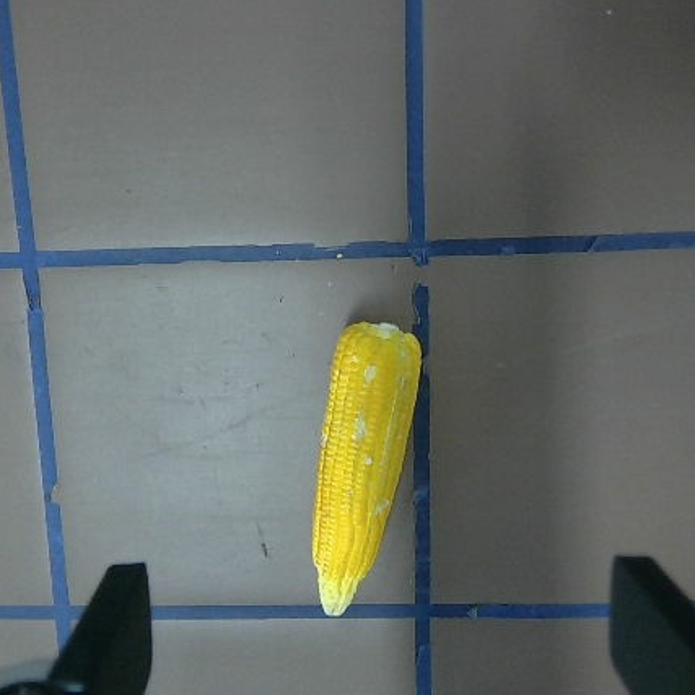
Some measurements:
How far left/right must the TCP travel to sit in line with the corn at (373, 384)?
right: 0.020 m
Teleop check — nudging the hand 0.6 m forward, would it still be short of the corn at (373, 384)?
no
